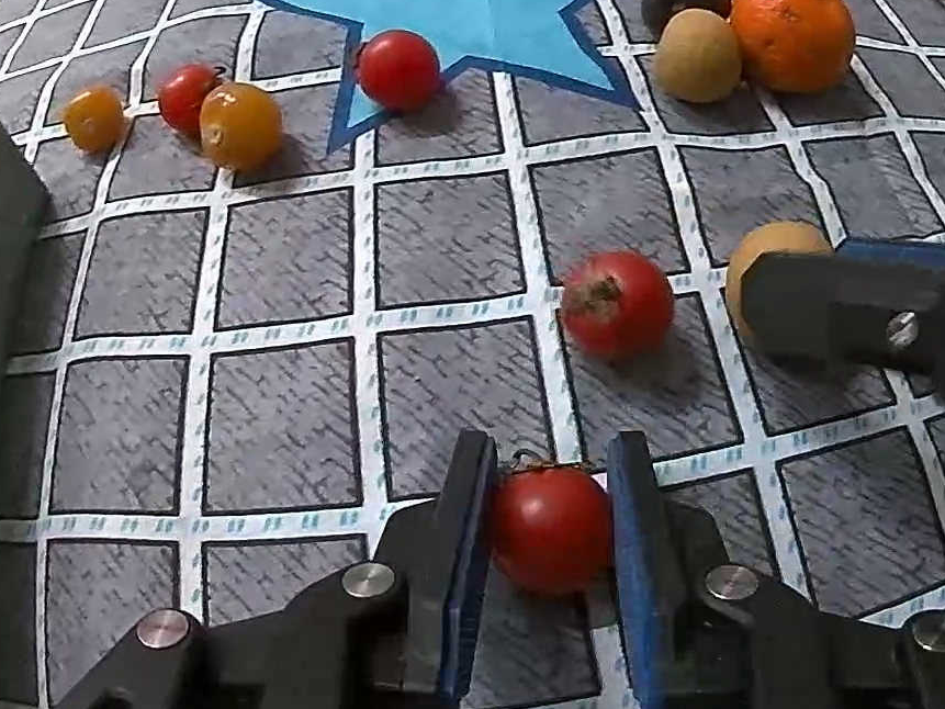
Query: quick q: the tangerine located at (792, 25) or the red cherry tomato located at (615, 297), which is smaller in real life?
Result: the red cherry tomato
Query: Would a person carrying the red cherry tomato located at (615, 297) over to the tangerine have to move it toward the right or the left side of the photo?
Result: right
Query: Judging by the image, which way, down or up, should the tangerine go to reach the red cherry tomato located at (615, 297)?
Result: down
